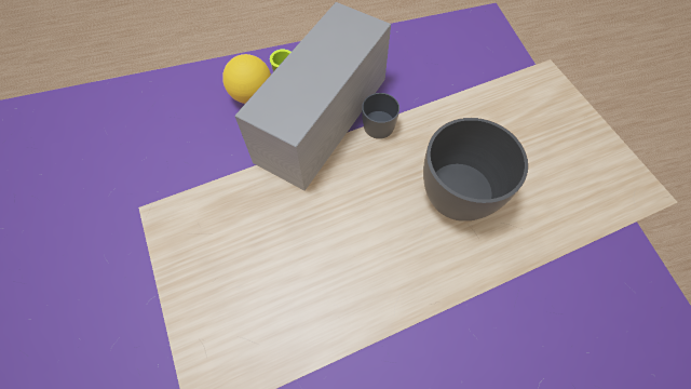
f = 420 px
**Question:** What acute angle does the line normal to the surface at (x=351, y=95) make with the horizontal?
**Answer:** 0°

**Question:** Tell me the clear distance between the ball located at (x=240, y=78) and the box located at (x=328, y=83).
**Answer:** 3.8 centimetres

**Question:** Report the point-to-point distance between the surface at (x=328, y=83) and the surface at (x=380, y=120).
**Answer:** 11.9 centimetres

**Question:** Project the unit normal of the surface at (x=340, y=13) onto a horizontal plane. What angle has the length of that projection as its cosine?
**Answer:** 90°

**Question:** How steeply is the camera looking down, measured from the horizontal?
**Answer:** 63°

